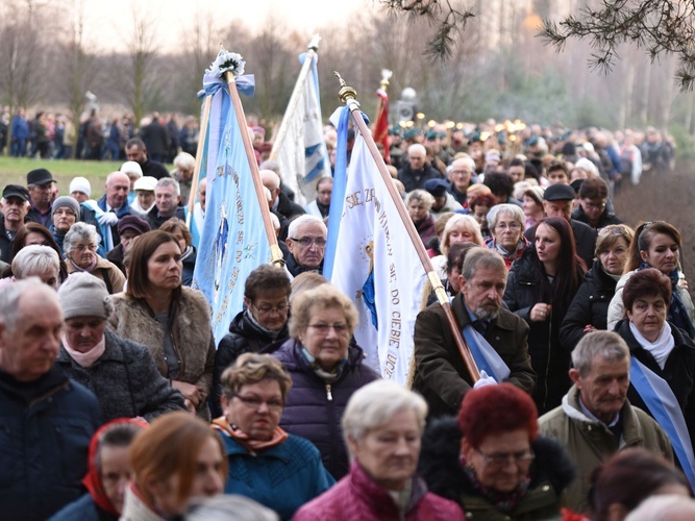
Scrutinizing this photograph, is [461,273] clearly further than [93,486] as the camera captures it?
Yes

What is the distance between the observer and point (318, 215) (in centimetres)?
2550

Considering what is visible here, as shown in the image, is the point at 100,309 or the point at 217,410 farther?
the point at 217,410

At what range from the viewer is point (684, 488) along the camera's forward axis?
7877 mm

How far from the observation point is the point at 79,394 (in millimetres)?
9596

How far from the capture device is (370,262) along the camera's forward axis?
678 inches

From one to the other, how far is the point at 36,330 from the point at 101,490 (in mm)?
827

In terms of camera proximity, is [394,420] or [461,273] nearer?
[394,420]

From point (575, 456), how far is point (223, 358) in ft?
9.36

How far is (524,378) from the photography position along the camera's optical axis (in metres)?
13.0

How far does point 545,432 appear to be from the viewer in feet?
35.2

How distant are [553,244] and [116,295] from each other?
3.92 metres

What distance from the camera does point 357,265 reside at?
17.2m

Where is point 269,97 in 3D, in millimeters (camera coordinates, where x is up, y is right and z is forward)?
(5570, -2669, 78104)

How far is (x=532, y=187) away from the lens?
22718 mm

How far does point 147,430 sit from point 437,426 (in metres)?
1.90

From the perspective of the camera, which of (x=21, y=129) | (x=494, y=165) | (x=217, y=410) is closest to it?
(x=217, y=410)

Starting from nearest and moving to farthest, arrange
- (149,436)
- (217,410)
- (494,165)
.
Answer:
(149,436) < (217,410) < (494,165)

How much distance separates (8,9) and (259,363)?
2742 inches

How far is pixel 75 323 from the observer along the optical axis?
10729 mm

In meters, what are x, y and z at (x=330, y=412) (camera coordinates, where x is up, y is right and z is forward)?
(-0.74, -0.08, 11.09)

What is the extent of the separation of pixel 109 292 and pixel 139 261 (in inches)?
159

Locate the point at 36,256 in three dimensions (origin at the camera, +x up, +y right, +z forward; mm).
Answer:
(22, -1911, 14084)
